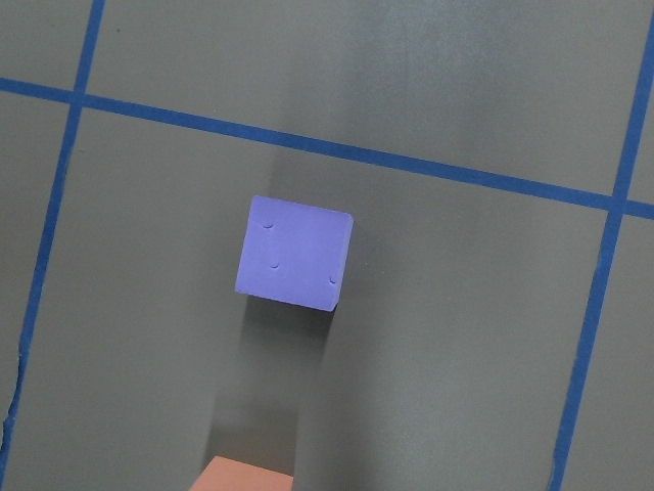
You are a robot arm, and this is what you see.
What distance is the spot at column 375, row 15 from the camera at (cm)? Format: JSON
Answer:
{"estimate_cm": 34.0}
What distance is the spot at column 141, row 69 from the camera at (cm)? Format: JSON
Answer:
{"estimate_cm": 35.7}
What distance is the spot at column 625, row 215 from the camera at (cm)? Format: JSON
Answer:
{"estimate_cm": 32.4}
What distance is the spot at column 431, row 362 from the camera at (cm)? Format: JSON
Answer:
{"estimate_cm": 33.5}
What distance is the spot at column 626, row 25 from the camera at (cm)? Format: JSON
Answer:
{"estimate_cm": 32.4}
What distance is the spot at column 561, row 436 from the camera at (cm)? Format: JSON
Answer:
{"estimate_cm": 32.6}
